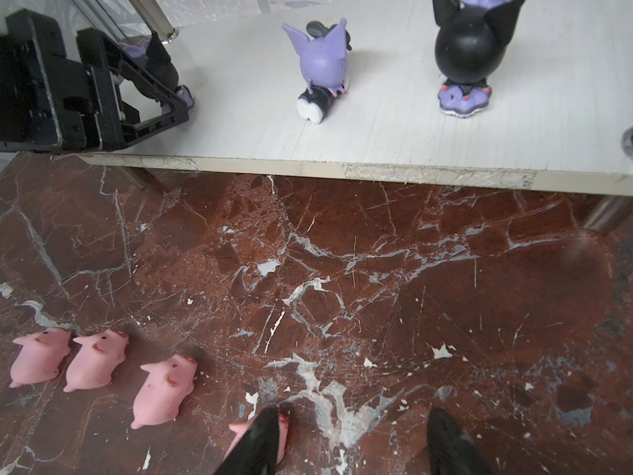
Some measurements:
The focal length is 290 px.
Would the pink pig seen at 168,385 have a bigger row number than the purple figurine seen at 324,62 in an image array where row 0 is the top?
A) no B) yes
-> B)
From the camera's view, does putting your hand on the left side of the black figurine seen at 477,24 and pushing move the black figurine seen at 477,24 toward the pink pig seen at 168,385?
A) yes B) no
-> B)
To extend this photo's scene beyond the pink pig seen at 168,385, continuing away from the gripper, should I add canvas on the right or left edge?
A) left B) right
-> A)
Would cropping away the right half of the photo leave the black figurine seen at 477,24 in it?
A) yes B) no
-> B)
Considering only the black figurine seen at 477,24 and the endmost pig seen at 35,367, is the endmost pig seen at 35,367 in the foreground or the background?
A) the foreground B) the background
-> B)
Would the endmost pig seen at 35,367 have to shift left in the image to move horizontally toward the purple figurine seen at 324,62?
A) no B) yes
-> A)
